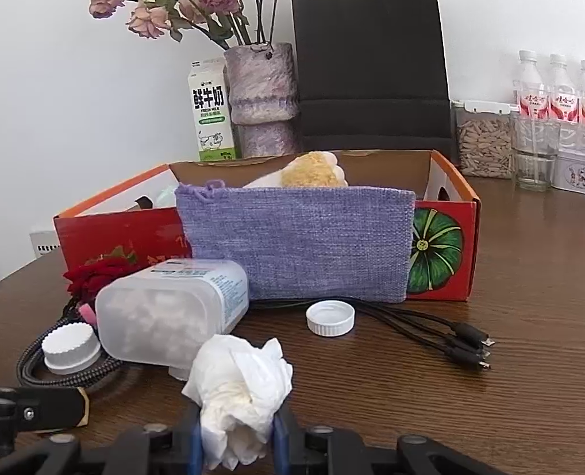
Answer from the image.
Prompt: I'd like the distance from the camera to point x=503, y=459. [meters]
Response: Its depth is about 0.152 meters.

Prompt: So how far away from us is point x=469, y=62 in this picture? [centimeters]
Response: I'd say 70.0 centimeters.

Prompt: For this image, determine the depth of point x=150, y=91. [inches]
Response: That's 36.9 inches.

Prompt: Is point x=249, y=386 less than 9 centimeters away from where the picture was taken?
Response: No

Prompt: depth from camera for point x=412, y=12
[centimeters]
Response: Depth: 60.6 centimeters.

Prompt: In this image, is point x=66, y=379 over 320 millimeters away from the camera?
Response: No

